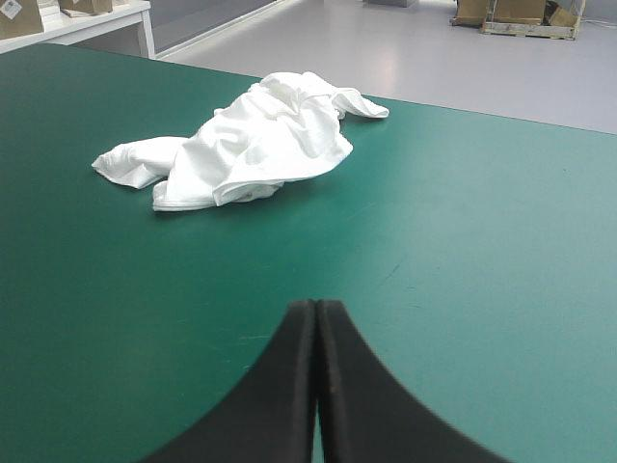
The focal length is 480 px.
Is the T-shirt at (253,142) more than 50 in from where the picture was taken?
Nope.
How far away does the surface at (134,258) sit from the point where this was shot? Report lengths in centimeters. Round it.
42 cm.
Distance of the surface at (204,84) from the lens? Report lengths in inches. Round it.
31 in.
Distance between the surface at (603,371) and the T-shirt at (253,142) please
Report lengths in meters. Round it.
0.35 m.
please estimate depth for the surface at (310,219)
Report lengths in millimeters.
478 mm.
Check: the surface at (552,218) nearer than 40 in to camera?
Yep.
